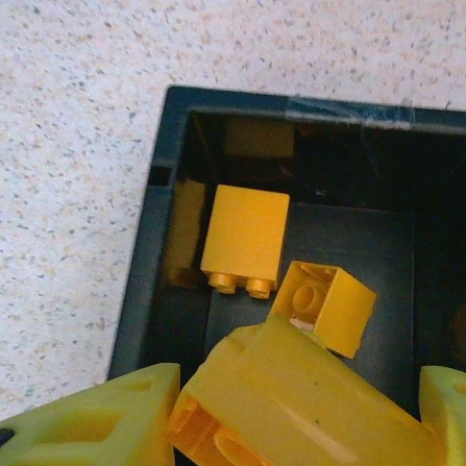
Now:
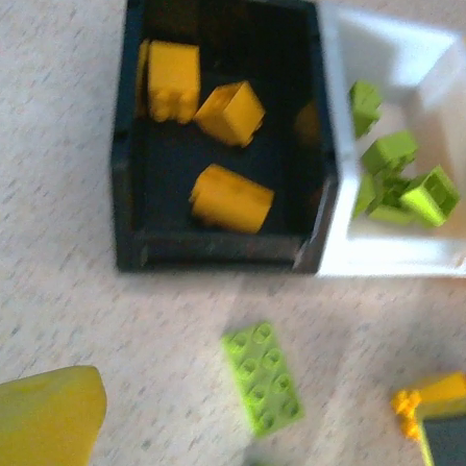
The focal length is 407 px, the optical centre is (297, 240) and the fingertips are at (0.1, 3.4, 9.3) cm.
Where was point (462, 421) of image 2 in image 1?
out of view
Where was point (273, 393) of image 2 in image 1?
out of view
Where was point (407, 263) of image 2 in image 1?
out of view
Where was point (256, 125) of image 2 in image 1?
[366, 323]
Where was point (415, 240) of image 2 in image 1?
out of view
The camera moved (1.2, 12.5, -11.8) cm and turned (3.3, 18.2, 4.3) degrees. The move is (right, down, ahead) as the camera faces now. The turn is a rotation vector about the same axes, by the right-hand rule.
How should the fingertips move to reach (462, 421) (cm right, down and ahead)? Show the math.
In image 1: out of view, so can't triangulate
Estimated depth: about 16.1 cm
Right of the camera: about 6.6 cm
Down from the camera: about 7.3 cm
Offset = (right, down, depth) - fingertips = (6.6, 7.3, 16.1) - (0.1, 3.4, 9.3) = (6.5, 3.9, 6.8) cm
Would the fingertips close on that exact spot? no
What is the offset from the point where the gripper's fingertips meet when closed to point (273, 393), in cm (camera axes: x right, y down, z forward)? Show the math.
In image 1: out of view, so can't triangulate
Estimated depth: about 24.3 cm
Right of the camera = (x - centre x) * depth / focal length = (273 - 297) * 24.3 / 407 = -1.4 cm
Down from the camera = (y - centre y) * depth / focal length = (393 - 240) * 24.3 / 407 = 9.1 cm
Offset = (right, down, depth) - fingertips = (-1.4, 9.1, 24.3) - (0.1, 3.4, 9.3) = (-1.5, 5.7, 15.0) cm
Would the fingertips close on that exact spot? no
